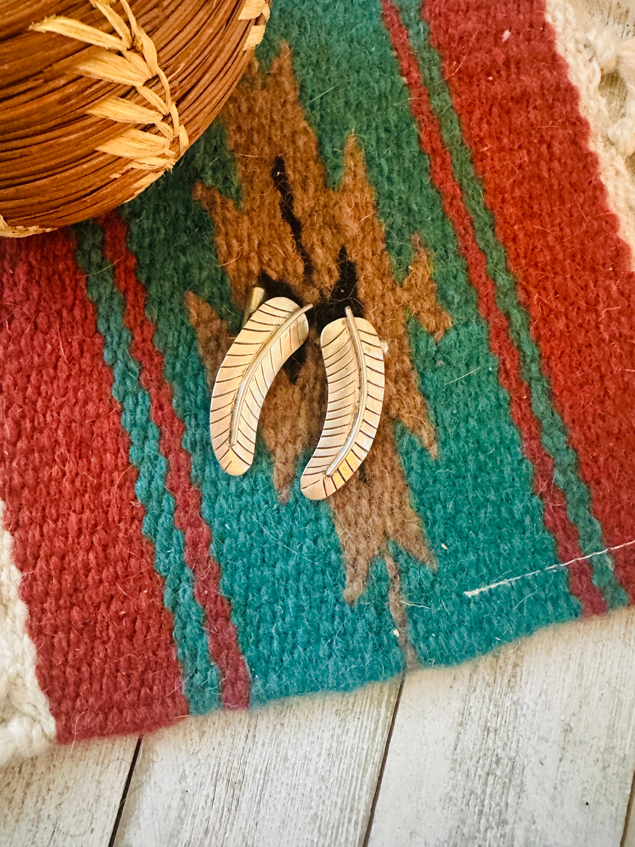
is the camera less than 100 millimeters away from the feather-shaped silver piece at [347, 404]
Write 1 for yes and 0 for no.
0
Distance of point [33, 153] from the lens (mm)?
185
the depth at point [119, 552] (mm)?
232
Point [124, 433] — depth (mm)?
234
